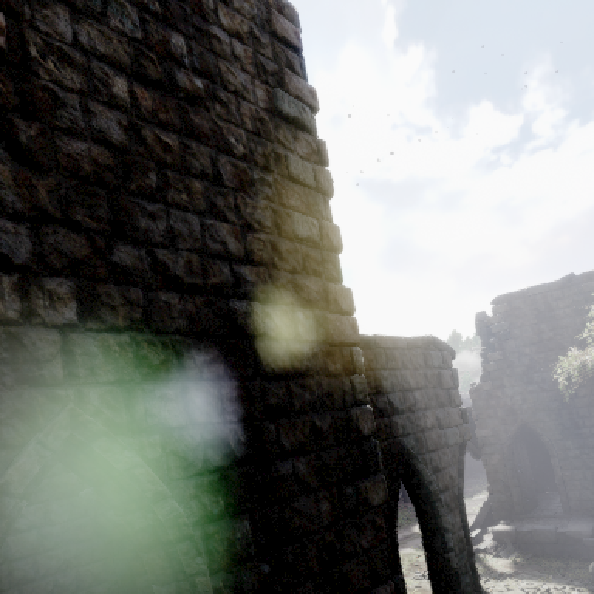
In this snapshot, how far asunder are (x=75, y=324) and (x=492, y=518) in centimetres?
2435

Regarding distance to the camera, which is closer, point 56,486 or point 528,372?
point 56,486

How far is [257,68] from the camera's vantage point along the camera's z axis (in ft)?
21.6

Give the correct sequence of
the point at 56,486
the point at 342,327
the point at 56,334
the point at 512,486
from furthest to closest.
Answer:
the point at 512,486, the point at 56,486, the point at 342,327, the point at 56,334

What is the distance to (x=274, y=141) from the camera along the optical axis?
6433 mm

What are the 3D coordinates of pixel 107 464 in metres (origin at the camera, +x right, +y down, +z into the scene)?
(-1.42, 1.25, 3.45)

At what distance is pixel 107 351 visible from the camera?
373 cm

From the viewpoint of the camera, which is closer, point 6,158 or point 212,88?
point 6,158

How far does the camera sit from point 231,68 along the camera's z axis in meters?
6.15

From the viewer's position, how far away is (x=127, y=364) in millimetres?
3838

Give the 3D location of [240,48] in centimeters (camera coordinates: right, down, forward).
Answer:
(-72, -296, 642)

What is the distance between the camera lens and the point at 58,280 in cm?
360

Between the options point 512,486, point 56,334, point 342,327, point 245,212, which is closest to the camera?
point 56,334

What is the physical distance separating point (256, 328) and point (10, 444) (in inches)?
102

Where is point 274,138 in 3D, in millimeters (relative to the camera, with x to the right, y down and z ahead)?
(-309, -1920, 6451)

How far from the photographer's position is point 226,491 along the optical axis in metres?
4.22

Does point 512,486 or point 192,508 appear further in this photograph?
point 512,486

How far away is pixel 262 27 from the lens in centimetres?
696

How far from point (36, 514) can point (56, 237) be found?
21.0 feet

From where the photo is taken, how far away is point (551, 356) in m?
22.1

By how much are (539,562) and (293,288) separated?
18.0 meters

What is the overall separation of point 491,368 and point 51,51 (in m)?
22.5

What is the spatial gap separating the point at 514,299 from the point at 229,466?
848 inches
